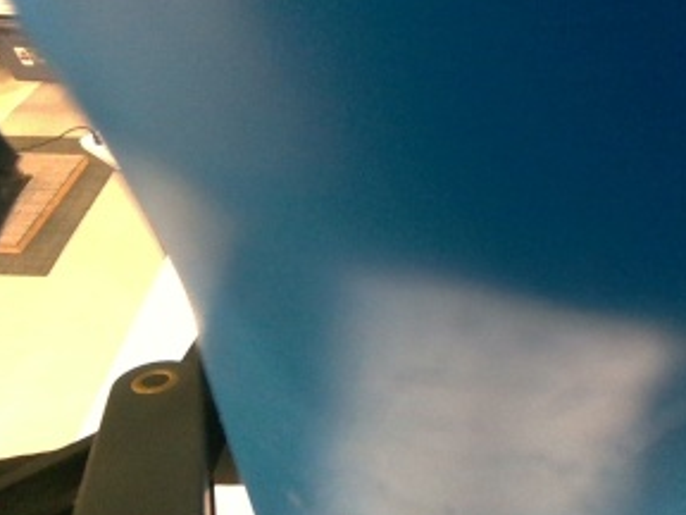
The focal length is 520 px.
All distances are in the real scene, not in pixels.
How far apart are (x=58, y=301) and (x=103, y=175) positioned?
52.6 centimetres

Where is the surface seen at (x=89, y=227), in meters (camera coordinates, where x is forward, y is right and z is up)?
(1.500, -0.718, 0.085)

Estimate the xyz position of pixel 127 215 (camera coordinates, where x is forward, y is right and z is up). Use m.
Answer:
(1.528, -0.623, 0.121)

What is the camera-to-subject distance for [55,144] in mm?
1812

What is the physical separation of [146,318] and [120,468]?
0.333 m

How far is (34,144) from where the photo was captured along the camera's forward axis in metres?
1.817

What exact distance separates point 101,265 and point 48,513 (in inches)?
57.20

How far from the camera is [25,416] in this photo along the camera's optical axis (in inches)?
43.16

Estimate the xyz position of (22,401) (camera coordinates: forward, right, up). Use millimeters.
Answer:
(1119, -677, -305)

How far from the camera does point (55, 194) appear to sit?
63.40 inches

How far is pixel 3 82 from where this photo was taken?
7.109ft

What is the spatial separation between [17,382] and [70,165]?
822mm

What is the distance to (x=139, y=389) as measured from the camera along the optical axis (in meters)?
0.076

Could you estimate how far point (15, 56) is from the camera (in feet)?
6.909

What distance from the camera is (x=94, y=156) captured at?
5.769 ft

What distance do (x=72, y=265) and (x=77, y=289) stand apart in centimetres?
9.4

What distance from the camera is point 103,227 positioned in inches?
58.97
